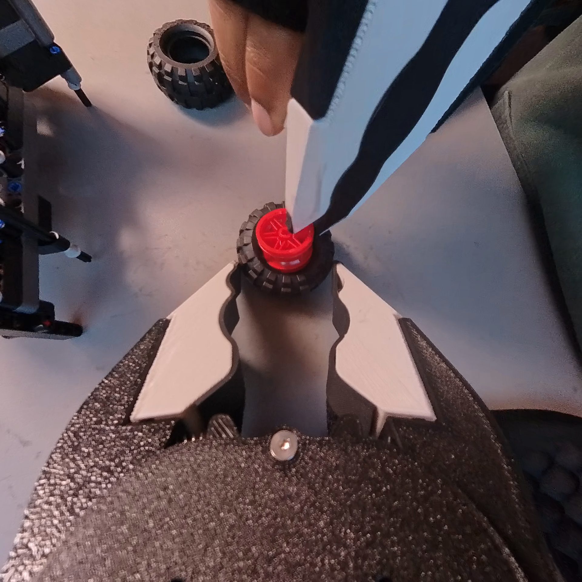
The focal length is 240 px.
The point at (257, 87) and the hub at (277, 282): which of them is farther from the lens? the hub at (277, 282)
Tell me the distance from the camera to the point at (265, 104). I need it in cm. 8.6 centimetres
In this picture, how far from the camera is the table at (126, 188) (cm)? 16.0 centimetres
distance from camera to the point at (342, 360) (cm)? 7.7 centimetres
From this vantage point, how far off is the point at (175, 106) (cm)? 17.8 centimetres
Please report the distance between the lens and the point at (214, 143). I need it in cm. 17.4 centimetres
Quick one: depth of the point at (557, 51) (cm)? 17.3 centimetres
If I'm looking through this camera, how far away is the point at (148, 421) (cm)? 6.1 centimetres
